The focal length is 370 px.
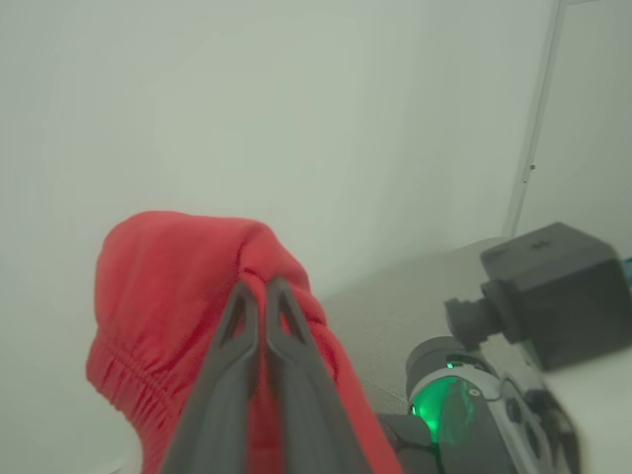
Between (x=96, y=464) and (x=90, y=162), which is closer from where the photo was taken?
(x=90, y=162)

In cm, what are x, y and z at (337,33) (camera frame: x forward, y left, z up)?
(71.9, -3.9, 38.6)

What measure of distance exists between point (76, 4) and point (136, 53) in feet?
0.281

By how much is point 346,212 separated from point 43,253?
62.5cm

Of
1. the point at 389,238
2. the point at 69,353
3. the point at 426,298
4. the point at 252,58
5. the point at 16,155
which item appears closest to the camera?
the point at 16,155

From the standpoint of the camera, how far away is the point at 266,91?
0.643 metres

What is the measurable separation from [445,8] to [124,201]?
85.4cm

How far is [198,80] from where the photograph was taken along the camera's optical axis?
0.550 meters

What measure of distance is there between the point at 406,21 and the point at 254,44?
402 millimetres

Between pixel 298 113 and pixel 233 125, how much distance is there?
0.476ft

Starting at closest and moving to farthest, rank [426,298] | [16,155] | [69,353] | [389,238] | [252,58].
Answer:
[16,155] < [69,353] < [252,58] < [426,298] < [389,238]

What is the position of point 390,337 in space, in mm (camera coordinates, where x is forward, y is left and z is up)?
(603, -121, -164)

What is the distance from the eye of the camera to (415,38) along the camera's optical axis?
0.872 m

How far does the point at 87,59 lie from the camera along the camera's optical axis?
1.426ft

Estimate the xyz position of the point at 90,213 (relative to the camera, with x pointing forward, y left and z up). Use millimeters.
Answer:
(475, 313, 34)

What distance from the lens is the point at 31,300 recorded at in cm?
43.9

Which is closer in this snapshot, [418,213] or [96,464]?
[96,464]

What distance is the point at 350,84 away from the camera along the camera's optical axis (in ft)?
2.556

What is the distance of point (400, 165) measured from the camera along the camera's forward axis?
986 mm

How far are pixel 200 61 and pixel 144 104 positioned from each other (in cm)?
11.3

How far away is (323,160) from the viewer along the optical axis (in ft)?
2.560

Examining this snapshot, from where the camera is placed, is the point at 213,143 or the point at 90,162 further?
the point at 213,143

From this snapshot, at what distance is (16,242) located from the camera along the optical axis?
0.414m
